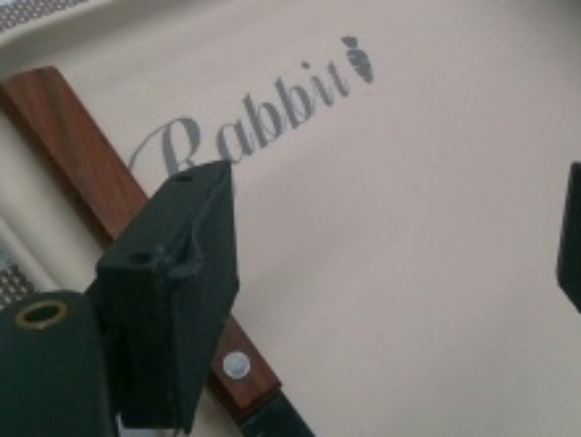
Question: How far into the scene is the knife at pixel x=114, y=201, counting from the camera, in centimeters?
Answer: Approx. 14 centimeters

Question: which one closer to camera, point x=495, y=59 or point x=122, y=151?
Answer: Point x=122, y=151

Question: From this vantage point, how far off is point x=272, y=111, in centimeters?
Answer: Approx. 18 centimeters

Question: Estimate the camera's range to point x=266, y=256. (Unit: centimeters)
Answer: Approx. 16 centimeters

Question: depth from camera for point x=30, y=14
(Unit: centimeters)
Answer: Approx. 17 centimeters

